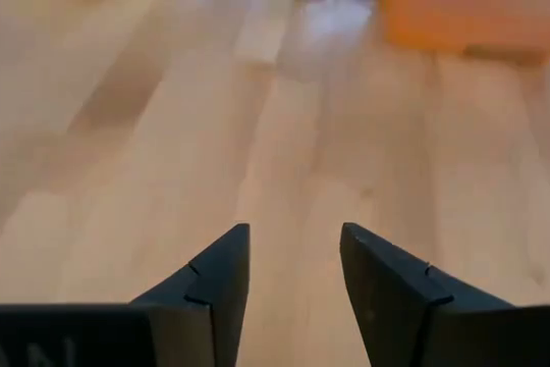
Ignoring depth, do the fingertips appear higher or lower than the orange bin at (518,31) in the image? lower
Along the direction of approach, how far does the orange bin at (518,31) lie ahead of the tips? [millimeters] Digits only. 235
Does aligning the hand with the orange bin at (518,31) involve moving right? yes
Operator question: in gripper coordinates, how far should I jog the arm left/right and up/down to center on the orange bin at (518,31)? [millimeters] right by 223, up by 87
